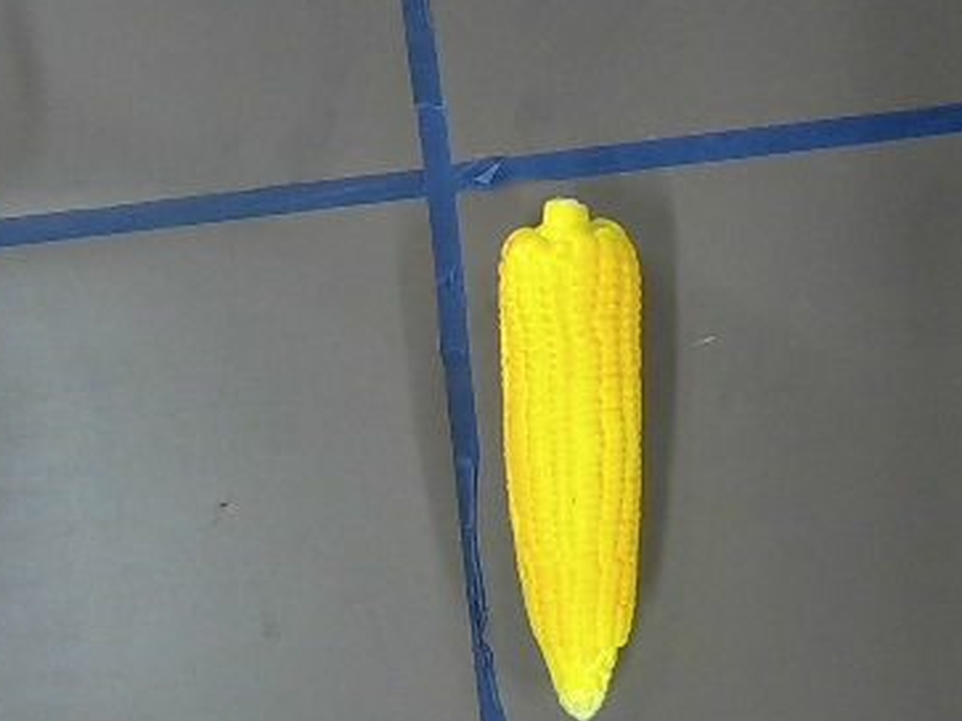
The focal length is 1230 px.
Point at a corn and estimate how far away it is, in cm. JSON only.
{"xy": [568, 269], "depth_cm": 39.9}
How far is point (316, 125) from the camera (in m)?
0.435
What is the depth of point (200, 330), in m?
0.451
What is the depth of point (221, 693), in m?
0.482
